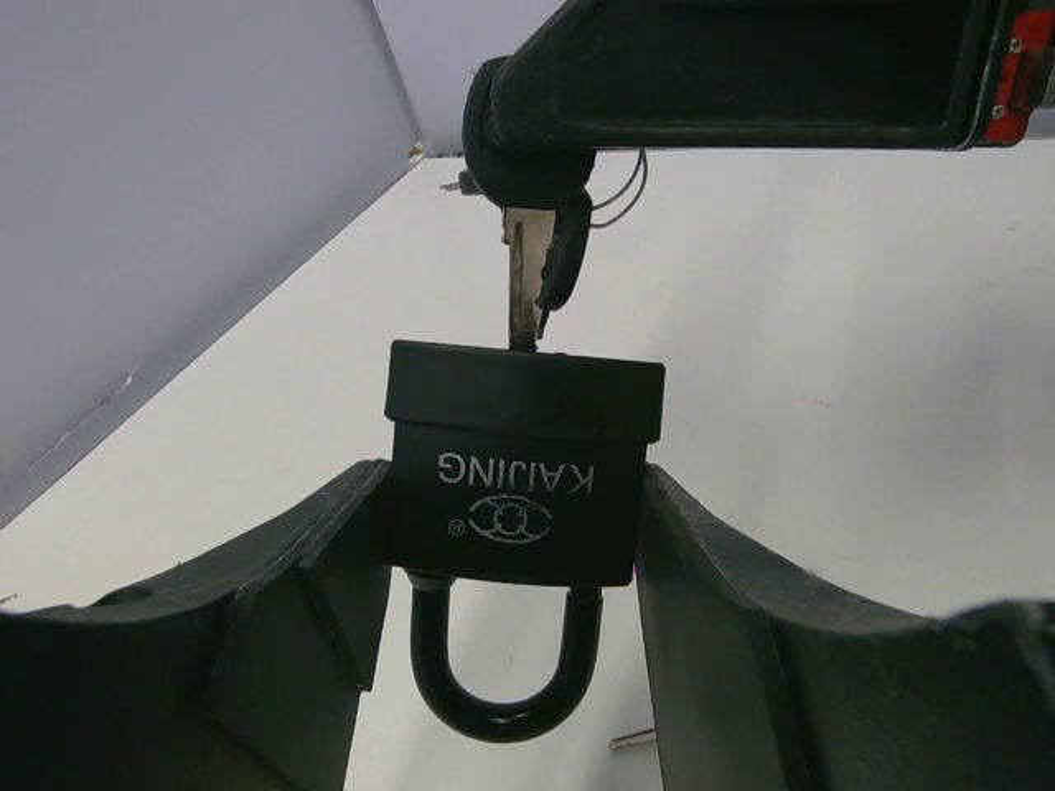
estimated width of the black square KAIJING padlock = 5.0 centimetres
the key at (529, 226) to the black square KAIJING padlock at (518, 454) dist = 4.5 centimetres
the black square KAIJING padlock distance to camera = 12.9 centimetres
